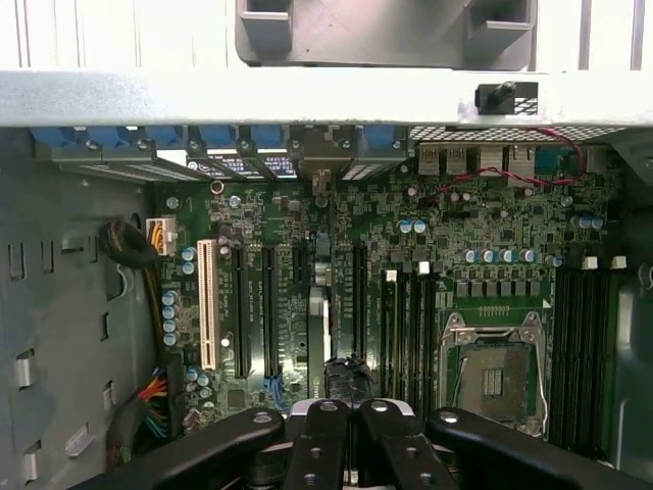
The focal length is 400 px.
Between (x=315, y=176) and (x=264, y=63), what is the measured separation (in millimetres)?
119

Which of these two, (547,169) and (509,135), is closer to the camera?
(509,135)

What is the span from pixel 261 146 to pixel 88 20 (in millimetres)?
223

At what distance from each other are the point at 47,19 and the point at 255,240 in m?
0.216

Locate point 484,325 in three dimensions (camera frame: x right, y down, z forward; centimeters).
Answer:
(11.2, 5.3, 28.2)

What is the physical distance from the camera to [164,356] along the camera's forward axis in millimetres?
270

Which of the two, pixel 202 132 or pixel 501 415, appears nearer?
pixel 202 132

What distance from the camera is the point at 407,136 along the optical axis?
0.164 m

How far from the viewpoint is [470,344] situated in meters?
0.282

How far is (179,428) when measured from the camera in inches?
10.50

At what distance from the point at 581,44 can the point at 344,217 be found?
216 millimetres

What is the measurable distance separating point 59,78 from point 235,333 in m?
0.189

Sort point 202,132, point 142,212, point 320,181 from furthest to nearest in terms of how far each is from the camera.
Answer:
point 142,212 > point 320,181 > point 202,132

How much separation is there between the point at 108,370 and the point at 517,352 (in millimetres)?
264

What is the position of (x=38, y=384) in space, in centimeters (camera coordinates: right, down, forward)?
(-11.8, 5.5, 16.3)

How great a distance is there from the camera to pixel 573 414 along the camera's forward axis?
0.289m

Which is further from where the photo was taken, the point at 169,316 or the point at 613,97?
the point at 169,316

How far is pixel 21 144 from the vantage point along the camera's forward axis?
153 millimetres

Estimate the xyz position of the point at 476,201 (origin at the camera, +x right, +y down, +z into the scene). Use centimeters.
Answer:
(10.4, -3.3, 27.6)

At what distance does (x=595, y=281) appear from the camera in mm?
280

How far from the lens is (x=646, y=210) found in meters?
0.260

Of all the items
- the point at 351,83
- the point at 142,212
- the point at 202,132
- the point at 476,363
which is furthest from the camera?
the point at 476,363

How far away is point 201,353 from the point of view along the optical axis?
0.272 m
